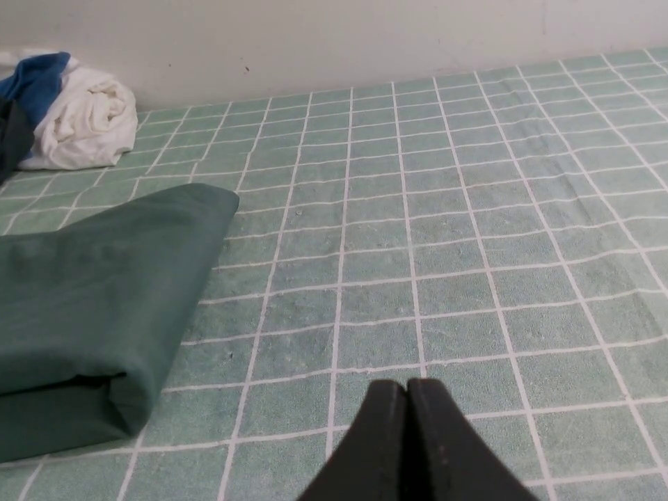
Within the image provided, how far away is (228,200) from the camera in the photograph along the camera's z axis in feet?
1.603

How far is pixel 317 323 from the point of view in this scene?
0.381 meters

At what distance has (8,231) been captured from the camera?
554 millimetres

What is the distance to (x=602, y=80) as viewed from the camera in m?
0.644

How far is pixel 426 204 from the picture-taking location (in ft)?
1.586

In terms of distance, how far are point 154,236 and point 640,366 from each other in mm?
299

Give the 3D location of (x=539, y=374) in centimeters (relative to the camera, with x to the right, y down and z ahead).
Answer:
(10.5, 6.4, 31.6)

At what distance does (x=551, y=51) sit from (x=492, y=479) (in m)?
0.721

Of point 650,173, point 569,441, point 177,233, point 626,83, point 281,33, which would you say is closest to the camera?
point 569,441

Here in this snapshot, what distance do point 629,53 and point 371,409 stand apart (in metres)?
0.733

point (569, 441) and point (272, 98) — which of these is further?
point (272, 98)

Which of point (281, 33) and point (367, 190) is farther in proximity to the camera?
point (281, 33)

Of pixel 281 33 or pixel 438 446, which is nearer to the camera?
pixel 438 446

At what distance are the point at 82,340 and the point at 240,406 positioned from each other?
8.3 centimetres

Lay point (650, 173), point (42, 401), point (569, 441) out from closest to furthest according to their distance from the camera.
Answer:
1. point (569, 441)
2. point (42, 401)
3. point (650, 173)

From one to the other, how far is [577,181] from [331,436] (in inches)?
11.43

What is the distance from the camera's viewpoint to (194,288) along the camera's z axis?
389 millimetres

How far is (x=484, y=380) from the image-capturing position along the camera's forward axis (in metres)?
0.319

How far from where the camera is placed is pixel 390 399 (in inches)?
4.06

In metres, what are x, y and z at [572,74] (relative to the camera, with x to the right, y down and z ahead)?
(0.259, -0.192, 0.674)

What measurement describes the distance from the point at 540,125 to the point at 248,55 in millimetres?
351

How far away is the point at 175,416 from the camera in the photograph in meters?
0.335

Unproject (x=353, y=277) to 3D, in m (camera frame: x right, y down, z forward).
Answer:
(0.013, 0.018, 0.415)
